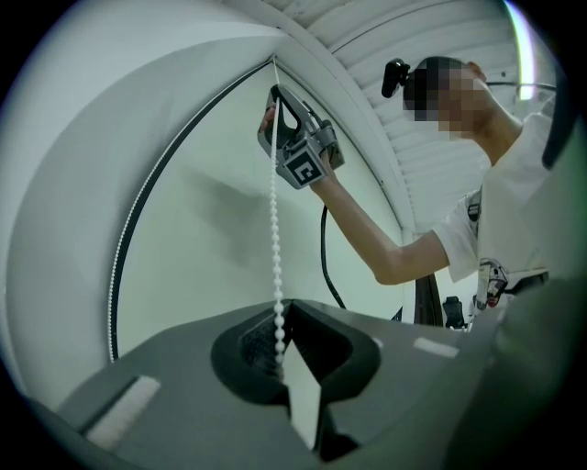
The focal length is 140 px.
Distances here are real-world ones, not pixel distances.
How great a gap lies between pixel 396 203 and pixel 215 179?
239.0cm

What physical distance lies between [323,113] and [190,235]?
112.3 centimetres

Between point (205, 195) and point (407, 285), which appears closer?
point (205, 195)

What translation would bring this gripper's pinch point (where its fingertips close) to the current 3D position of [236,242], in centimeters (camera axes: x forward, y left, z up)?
(18.2, 13.0, 3.4)

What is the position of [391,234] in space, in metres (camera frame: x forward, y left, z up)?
(1.525, -1.251, -0.007)

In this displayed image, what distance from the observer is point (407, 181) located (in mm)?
1659

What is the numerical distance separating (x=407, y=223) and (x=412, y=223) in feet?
1.046

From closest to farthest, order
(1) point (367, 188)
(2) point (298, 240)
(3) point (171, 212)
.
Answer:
(3) point (171, 212) → (2) point (298, 240) → (1) point (367, 188)

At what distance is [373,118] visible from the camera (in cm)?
95.1

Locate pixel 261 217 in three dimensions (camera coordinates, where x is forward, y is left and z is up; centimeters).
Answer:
(34.8, 7.6, 4.3)

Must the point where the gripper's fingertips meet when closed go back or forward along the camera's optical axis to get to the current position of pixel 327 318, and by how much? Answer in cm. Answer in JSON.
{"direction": "back", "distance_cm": 3.9}

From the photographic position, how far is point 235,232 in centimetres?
29.5

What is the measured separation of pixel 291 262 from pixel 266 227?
0.122 m

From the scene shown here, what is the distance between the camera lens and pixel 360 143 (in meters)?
1.066

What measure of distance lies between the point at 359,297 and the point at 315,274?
41.8 centimetres

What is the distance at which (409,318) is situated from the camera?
68.46 inches

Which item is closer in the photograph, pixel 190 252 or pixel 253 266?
pixel 190 252

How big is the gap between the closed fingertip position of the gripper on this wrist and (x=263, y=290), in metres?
0.234

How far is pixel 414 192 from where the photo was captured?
182.4cm

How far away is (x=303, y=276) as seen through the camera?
0.407m

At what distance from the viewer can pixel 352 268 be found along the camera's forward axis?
63.8cm

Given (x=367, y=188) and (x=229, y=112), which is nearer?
(x=229, y=112)

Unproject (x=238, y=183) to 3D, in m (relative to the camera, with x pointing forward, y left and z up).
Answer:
(0.316, 0.132, 0.125)

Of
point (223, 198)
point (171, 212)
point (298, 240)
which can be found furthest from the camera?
point (298, 240)

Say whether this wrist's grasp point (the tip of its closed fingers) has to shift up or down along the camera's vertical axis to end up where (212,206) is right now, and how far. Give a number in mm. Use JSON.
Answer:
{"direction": "up", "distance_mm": 113}

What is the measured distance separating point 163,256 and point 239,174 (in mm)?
249

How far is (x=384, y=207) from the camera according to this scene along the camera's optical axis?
148.2 centimetres
